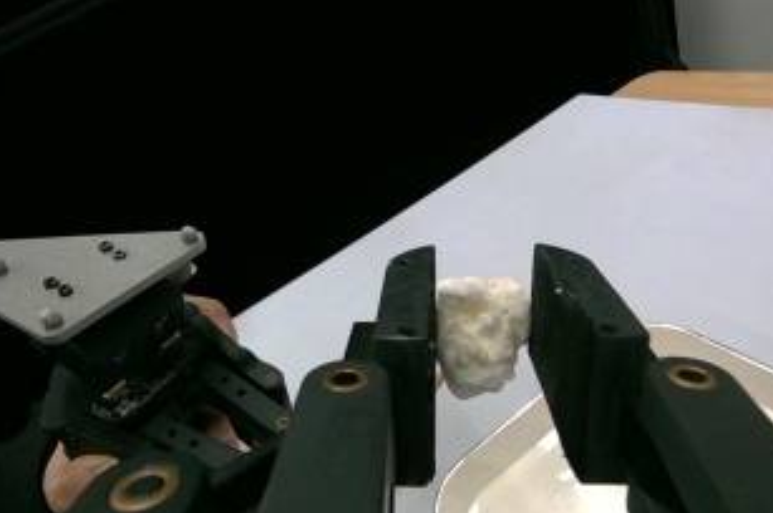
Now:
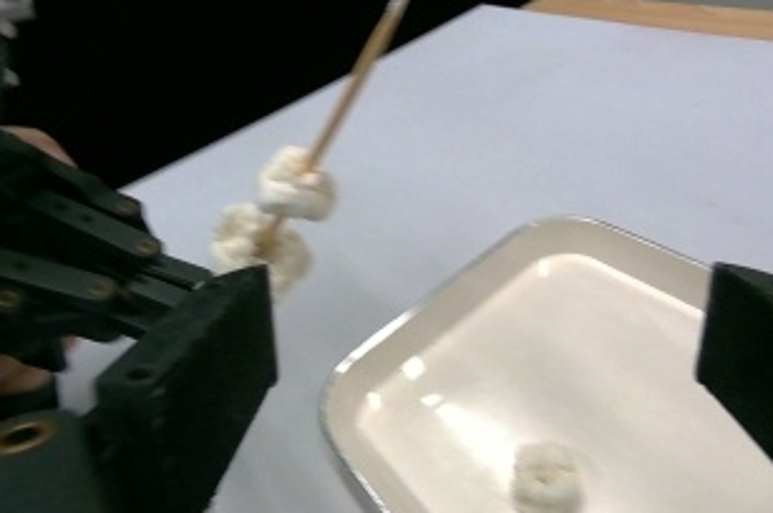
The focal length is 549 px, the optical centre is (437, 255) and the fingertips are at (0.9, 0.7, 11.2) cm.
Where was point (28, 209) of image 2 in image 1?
[202, 381]
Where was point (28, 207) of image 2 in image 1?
[202, 380]
